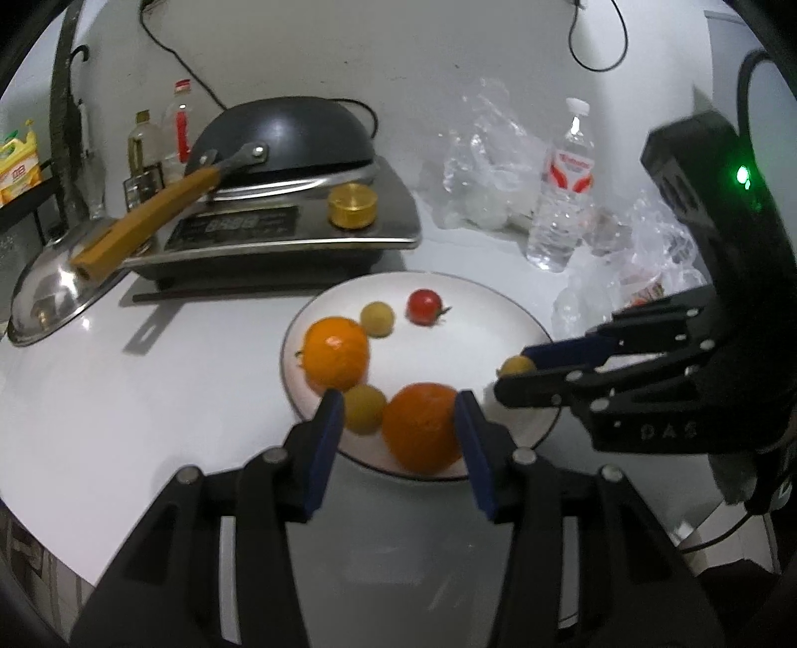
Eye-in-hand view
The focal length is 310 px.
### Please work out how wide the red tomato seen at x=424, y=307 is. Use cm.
2.8 cm

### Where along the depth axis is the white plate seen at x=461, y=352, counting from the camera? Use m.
0.217 m

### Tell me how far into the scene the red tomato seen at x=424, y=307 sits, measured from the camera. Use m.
0.226 m

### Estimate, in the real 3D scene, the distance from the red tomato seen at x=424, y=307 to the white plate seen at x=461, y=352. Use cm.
4.2 cm

